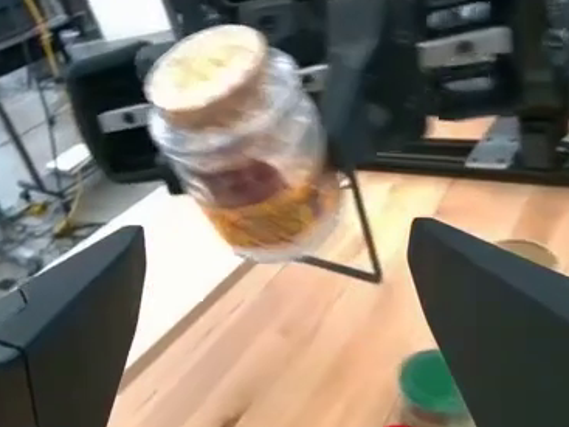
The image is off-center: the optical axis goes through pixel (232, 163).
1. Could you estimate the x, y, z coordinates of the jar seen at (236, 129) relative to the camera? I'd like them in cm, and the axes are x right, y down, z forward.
(0.1, -0.7, 10.5)
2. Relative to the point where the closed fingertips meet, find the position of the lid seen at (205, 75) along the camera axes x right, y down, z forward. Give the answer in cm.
(-1.6, -3.8, -0.2)
